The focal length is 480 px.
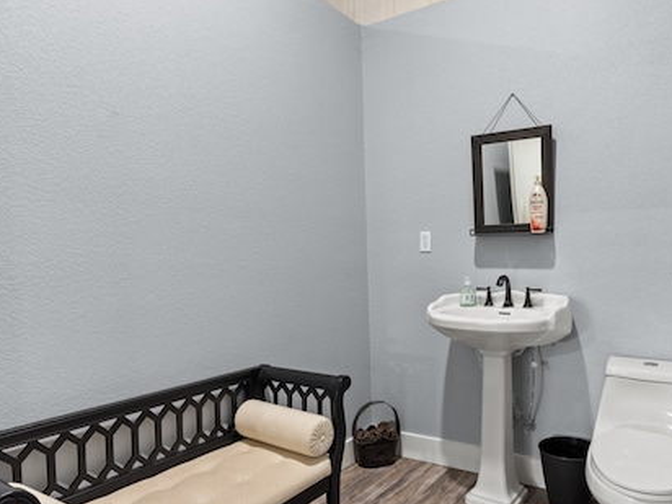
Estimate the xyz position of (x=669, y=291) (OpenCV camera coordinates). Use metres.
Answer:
(1.43, 0.17, 1.85)

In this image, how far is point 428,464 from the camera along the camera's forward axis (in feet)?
8.48

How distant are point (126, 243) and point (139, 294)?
184 mm

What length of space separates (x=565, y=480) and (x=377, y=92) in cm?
224

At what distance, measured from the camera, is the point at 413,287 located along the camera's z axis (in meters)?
2.66

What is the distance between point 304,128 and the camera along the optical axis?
2.48m

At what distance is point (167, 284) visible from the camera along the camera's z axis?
1.90 meters

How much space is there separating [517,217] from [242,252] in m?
1.31

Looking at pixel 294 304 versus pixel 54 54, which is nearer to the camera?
pixel 54 54

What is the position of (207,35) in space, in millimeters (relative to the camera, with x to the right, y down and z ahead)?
(-494, -865, 2074)

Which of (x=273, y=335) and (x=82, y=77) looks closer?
(x=82, y=77)

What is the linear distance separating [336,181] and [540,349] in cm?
139

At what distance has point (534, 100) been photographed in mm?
2220

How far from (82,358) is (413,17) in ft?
7.40

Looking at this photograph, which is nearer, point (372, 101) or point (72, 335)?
point (72, 335)

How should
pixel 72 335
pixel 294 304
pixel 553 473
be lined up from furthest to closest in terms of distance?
pixel 294 304, pixel 553 473, pixel 72 335

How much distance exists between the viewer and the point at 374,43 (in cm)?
279

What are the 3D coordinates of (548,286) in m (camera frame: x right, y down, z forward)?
(1.04, 0.17, 2.18)

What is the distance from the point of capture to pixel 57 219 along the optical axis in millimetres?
1631

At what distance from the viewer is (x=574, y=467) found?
6.23ft

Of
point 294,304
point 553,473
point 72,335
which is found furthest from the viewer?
point 294,304

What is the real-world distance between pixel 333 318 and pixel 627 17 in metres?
1.99

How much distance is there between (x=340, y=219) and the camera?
105 inches
